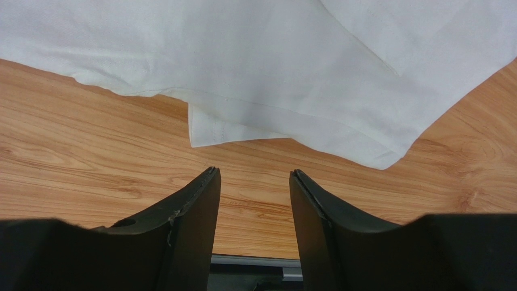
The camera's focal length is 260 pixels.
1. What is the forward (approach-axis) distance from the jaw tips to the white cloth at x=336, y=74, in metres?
Around 0.062 m.
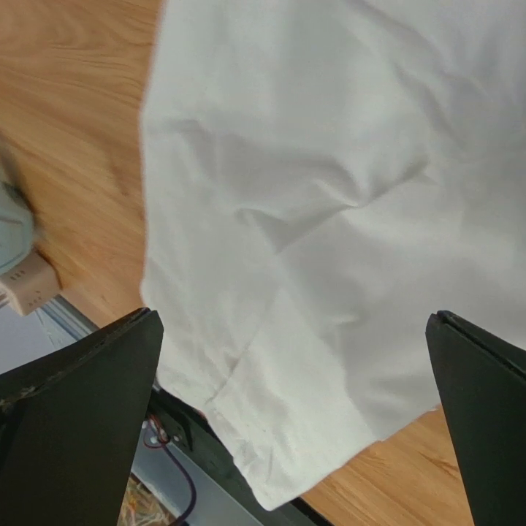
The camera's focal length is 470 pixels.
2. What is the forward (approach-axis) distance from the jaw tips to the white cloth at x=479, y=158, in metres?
Around 0.044 m.
